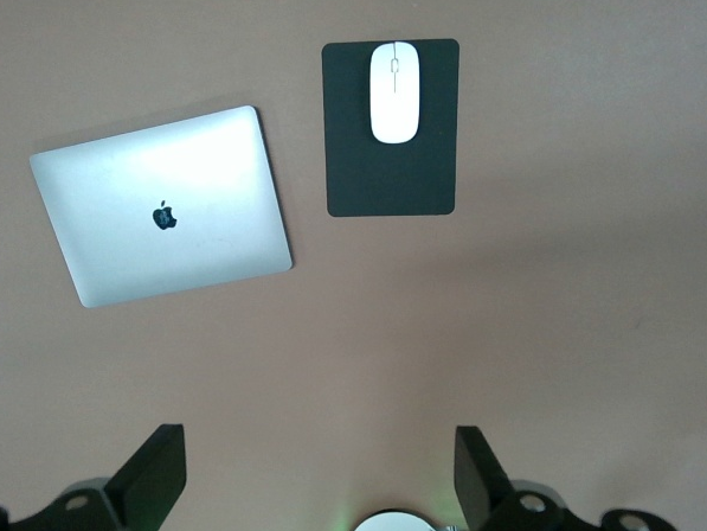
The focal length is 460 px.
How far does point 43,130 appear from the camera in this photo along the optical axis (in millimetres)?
586

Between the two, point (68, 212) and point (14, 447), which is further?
point (14, 447)

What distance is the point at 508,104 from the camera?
56.8 cm

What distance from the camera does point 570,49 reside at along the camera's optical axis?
551 millimetres

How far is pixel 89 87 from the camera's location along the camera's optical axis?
57.3 centimetres

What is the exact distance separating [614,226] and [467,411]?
0.32 meters

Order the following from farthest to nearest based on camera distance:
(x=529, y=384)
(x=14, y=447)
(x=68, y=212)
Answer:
1. (x=14, y=447)
2. (x=529, y=384)
3. (x=68, y=212)

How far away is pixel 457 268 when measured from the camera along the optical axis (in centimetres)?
61.8

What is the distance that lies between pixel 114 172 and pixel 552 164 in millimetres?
561

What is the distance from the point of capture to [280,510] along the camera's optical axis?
0.72 meters

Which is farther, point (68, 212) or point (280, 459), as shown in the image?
point (280, 459)

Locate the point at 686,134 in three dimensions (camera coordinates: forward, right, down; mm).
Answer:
(571, 411, -161)

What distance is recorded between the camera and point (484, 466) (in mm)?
123

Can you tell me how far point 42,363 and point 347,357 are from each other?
0.45m

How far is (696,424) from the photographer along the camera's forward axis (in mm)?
665

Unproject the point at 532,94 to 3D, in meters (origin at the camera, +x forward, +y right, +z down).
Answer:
(0.564, 0.218, -0.208)

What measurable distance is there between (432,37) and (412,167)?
0.503 feet

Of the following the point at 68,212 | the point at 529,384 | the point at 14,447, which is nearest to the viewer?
the point at 68,212

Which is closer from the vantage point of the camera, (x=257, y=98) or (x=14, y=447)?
(x=257, y=98)

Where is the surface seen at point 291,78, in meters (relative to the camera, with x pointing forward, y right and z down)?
(0.566, -0.076, -0.229)

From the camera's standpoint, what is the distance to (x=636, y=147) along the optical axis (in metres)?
0.58

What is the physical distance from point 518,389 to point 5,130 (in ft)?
2.54

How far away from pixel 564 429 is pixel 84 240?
73.2 centimetres
